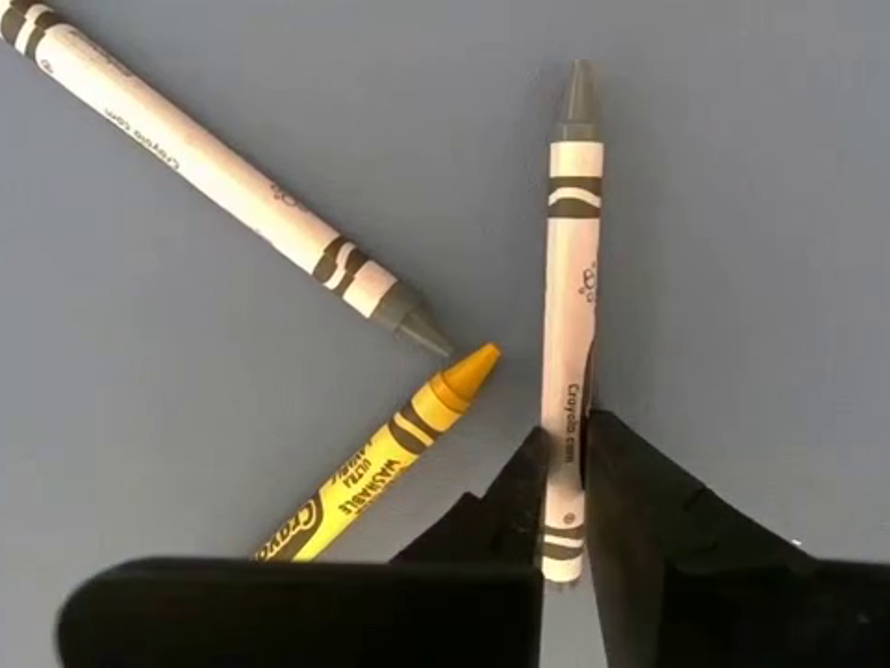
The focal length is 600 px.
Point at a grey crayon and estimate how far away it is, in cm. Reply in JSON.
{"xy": [568, 318], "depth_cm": 9.9}
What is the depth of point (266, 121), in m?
0.104
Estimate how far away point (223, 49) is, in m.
0.102
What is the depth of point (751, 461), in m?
0.111
